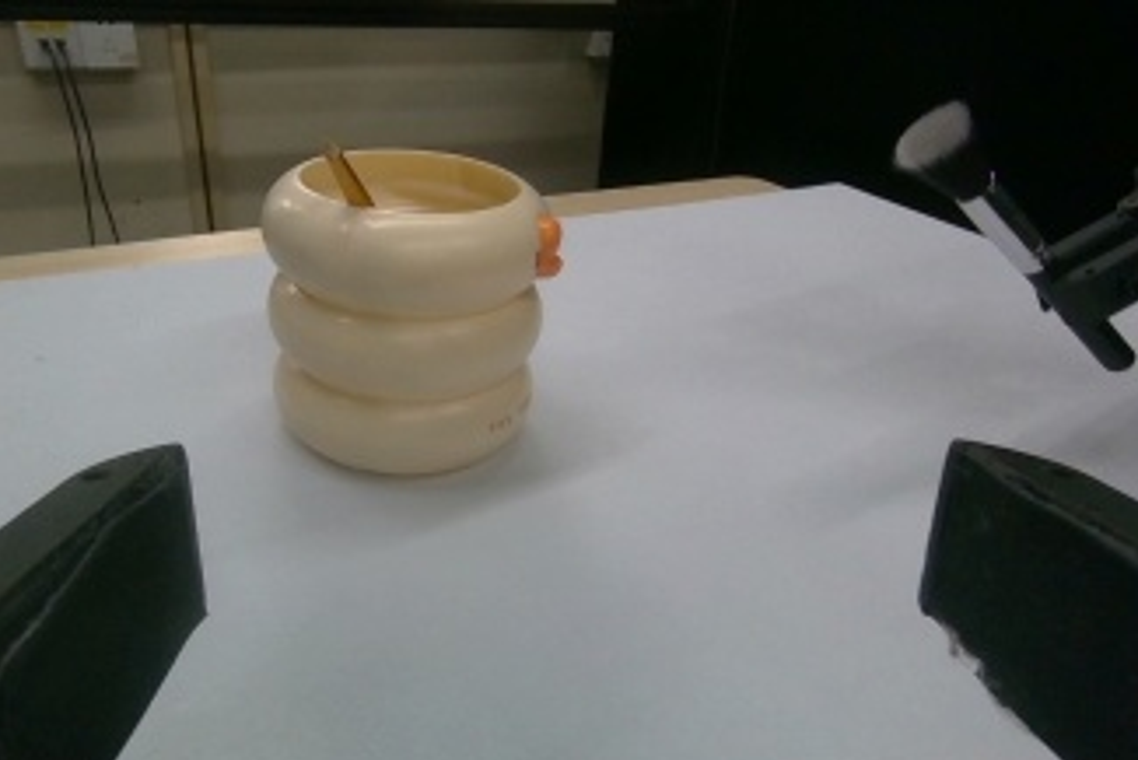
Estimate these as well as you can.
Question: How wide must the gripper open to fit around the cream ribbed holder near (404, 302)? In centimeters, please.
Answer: Roughly 9.5 cm

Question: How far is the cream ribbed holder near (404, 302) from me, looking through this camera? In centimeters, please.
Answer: Roughly 23.9 cm

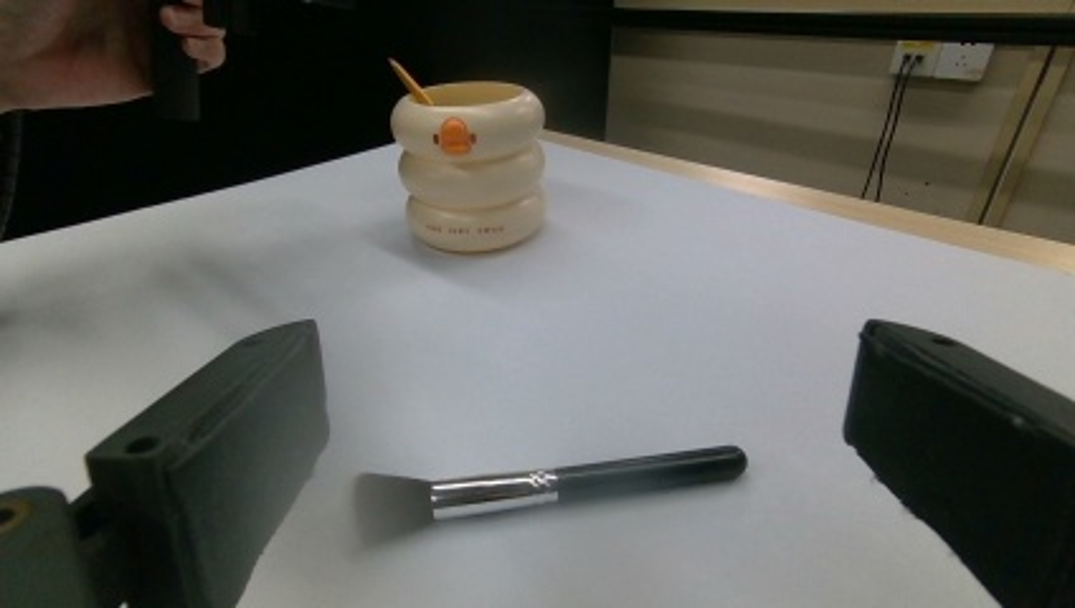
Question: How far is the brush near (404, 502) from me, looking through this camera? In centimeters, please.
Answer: Roughly 20.6 cm

